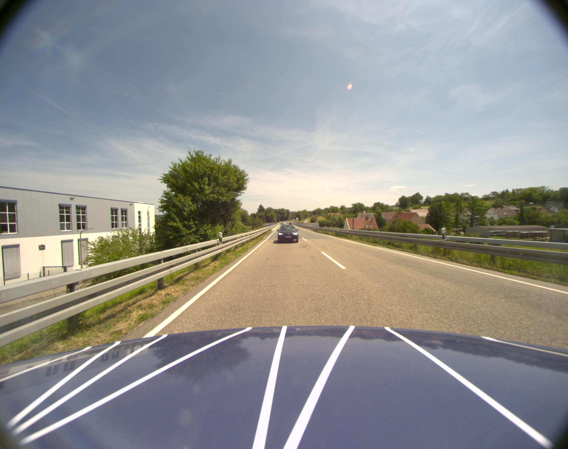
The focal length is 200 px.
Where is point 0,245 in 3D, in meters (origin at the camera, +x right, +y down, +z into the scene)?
(-42.96, 2.83, 30.09)

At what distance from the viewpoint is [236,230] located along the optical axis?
23.0 metres

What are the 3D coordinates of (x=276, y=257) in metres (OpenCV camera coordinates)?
(-0.41, 1.54, 10.08)

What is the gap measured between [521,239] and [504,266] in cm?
9005

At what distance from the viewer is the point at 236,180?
22056 millimetres

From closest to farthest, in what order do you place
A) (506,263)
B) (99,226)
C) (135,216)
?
(506,263) → (99,226) → (135,216)

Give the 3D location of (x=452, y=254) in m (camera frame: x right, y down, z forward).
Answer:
(7.22, 1.19, 8.63)

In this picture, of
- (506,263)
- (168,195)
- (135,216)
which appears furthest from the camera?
(135,216)

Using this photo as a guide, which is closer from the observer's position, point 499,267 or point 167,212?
point 499,267

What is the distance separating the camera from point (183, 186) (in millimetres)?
19084

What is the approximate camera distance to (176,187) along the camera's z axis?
1902 cm

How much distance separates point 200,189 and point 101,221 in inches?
1753

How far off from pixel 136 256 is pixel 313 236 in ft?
59.5

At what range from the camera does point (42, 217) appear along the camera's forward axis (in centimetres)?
3541

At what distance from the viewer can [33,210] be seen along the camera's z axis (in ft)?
112

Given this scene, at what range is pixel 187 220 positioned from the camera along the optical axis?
60.7 feet

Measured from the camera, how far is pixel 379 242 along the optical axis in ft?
48.4

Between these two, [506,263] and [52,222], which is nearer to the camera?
[506,263]

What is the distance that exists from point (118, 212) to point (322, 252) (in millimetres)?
60374

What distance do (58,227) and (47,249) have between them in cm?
433

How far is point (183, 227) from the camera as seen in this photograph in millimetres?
17558

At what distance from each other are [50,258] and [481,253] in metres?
57.9

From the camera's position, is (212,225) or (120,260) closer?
(120,260)
